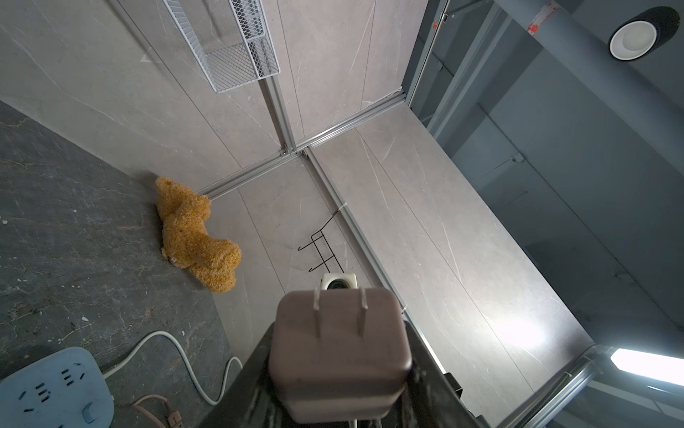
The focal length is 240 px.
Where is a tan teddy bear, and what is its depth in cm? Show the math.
Position in the image: (210, 256)
Endpoints: (156, 180), (225, 290)
Size in the image = sqrt((225 - 156)^2 + (290 - 180)^2) = 130 px
Actual size ≈ 31.5 cm
Depth = focal length * actual size / size in the image = 240 * 31.5 / 130 = 58.2 cm
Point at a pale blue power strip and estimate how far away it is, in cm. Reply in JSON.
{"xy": [58, 385], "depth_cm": 24.0}
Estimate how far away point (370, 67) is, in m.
0.784
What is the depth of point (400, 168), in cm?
89.6
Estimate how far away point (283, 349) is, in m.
0.067
